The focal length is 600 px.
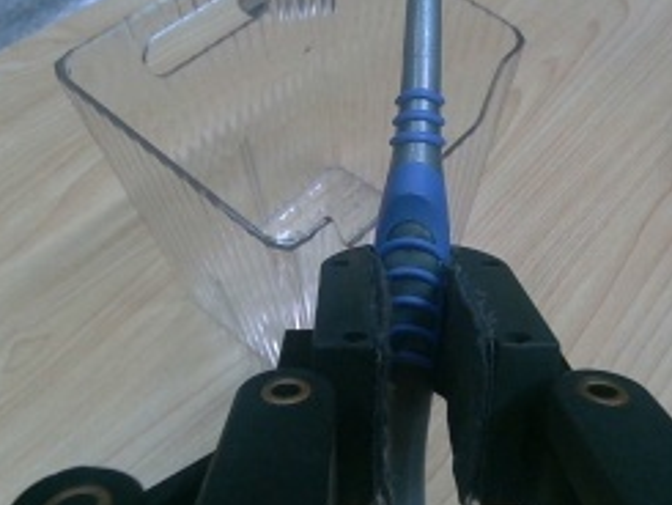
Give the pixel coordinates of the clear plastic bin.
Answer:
[185,157]

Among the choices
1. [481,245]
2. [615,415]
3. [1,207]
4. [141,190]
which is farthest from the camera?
[1,207]

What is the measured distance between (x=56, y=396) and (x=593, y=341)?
8.51 inches

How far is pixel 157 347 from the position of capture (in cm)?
24.5

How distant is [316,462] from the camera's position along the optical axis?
0.061m

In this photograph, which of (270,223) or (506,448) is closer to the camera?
(506,448)

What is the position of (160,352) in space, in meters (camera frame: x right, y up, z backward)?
(-0.071, -0.041, -0.243)

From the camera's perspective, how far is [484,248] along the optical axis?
268 mm

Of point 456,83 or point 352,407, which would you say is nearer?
point 352,407

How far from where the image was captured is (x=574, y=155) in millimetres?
299

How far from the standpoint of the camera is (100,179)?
301 millimetres

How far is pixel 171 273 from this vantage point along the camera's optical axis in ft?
0.874

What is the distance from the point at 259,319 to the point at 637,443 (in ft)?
0.488

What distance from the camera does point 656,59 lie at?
1.116 feet

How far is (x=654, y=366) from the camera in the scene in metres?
0.231

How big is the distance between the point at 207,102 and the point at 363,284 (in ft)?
0.472

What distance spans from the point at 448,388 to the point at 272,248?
6.3 cm

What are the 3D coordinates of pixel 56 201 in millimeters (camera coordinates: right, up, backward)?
(-135, 24, -293)
